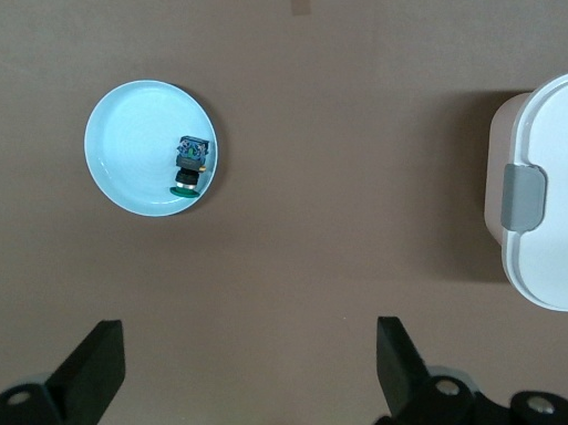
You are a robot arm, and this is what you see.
Is the plate's width under 30 centimeters?
yes

What's the spatial distance between the plate at (127, 143) and the switch at (189, 165)? A rough figure will do. Tell me briefly.
That's roughly 10 centimeters.

